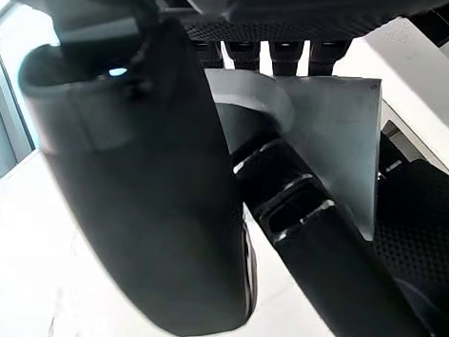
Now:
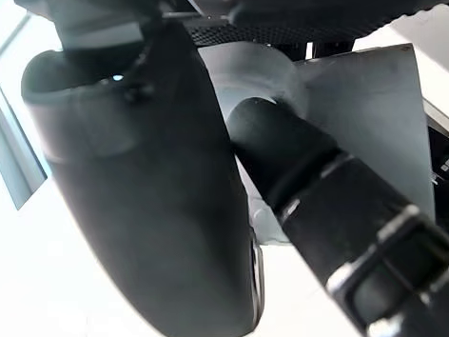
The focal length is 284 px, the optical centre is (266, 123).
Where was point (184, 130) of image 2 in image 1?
on the gripper
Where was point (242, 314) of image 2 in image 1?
on the gripper
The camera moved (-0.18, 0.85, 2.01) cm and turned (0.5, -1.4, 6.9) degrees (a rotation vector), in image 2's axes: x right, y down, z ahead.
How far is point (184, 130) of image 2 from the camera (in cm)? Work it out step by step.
Match in image 1: it moves with the camera, so can't triangulate
Depth by eye ≈ 5.3 cm
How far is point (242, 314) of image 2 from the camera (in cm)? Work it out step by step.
Match in image 1: it moves with the camera, so can't triangulate
Depth by eye ≈ 7.1 cm
